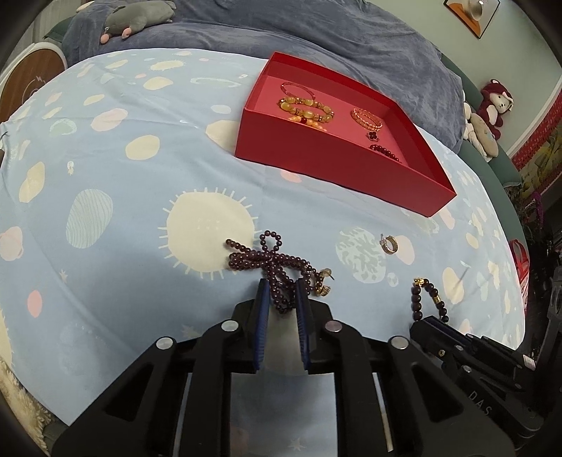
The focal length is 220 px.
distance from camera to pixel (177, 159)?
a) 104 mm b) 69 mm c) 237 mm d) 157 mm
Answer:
d
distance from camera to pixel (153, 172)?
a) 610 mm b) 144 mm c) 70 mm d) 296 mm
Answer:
b
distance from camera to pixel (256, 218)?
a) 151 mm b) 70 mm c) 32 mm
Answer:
a
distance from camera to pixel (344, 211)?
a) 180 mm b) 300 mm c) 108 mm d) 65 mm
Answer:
a
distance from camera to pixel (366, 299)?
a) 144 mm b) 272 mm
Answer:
a
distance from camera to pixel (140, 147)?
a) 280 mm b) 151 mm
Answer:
b
